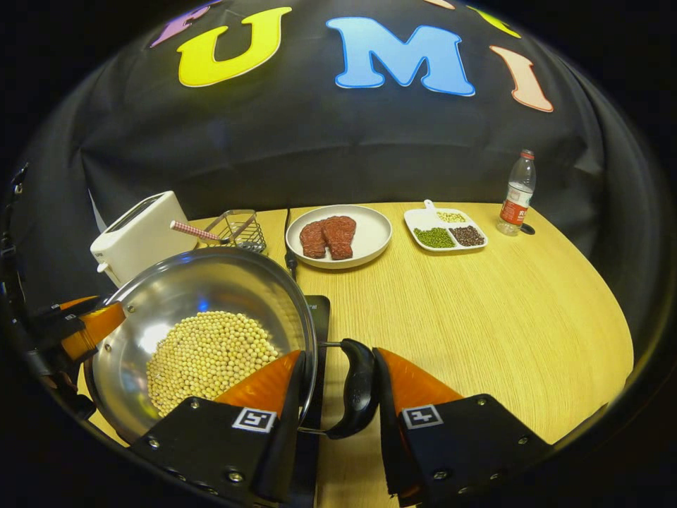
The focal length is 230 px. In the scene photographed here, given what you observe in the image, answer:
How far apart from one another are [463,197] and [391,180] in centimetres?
21.7

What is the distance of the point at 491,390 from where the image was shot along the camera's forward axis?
0.577 feet

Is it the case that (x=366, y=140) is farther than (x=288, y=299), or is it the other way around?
(x=366, y=140)

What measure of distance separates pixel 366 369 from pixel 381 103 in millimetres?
556

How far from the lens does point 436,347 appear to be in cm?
24.8

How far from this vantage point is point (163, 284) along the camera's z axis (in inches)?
8.42

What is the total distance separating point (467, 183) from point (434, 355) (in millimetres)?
509

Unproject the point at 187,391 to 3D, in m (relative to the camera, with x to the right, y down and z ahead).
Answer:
(-0.139, 0.144, 0.137)

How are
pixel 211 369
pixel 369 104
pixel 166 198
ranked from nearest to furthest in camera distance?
pixel 211 369 < pixel 166 198 < pixel 369 104

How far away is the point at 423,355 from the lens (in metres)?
0.24

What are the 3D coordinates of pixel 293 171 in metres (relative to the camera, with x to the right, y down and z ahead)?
(-0.112, -0.235, 0.523)

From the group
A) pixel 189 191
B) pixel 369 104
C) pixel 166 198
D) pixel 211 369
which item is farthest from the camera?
pixel 189 191

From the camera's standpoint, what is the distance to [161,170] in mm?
461

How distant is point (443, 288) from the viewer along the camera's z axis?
0.33 meters

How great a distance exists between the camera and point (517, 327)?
0.795 ft

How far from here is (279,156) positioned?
19.56 inches

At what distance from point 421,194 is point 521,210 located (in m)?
0.27

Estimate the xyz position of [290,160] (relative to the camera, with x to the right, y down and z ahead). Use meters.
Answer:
(-0.117, -0.260, 0.505)

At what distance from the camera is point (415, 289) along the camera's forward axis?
0.33 metres

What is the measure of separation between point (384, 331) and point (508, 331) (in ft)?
0.62

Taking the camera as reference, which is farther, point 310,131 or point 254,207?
point 254,207

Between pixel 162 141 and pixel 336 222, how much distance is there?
561 millimetres

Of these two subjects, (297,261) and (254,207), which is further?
(254,207)
